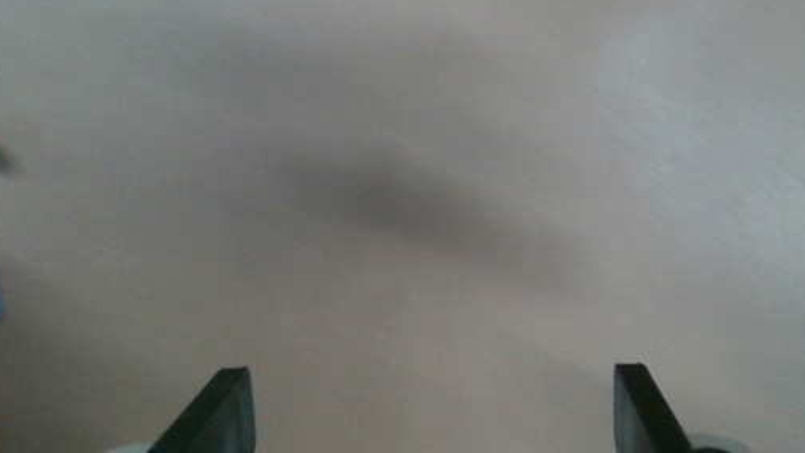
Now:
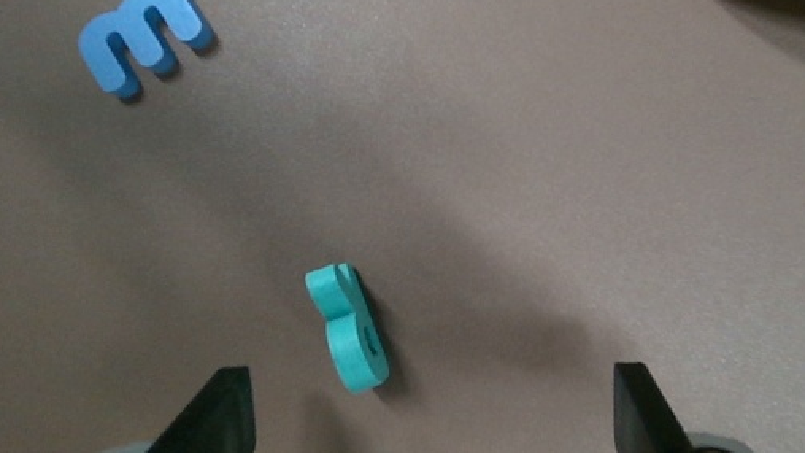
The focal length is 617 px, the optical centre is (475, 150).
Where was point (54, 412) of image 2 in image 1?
out of view
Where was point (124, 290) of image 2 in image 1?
out of view
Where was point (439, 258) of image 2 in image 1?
out of view
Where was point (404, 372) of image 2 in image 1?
[3, 154]
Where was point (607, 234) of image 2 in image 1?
[86, 35]
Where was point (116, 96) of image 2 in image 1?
out of view
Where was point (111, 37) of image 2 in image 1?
out of view
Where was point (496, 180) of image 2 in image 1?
[13, 24]
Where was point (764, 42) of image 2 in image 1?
out of view
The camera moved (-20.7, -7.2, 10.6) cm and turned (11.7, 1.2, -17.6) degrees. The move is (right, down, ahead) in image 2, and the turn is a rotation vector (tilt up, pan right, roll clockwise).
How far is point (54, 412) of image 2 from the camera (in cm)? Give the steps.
In image 1: out of view, so can't triangulate
Depth ~ 17.7 cm
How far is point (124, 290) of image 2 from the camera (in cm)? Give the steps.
In image 1: out of view, so can't triangulate
Depth ~ 18.2 cm
